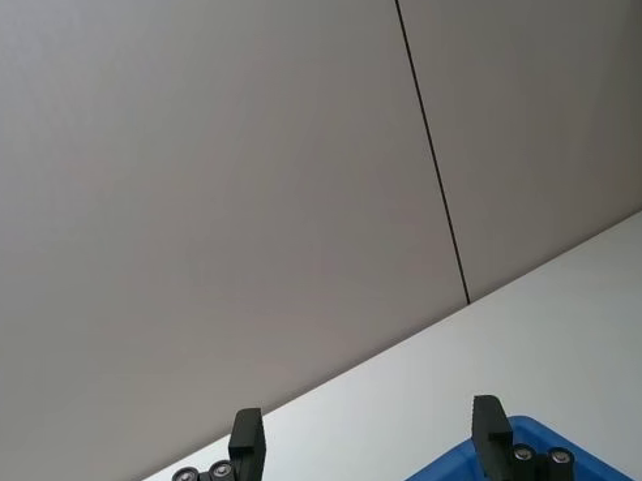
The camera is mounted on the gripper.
How far does the spot at pixel column 552, row 189 lie from the point of view of this shot (cm)? Return JSON. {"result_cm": 67.8}
is the spot at pixel column 51, row 395 nearer to camera compared to the spot at pixel column 428, row 39
Return JSON. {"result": true}
the depth at the spot at pixel column 161, row 408 (cm)? Return JSON. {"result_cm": 50.0}
How far does the camera sit from the spot at pixel column 329, row 439 (cm)? Return JSON. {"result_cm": 48.5}
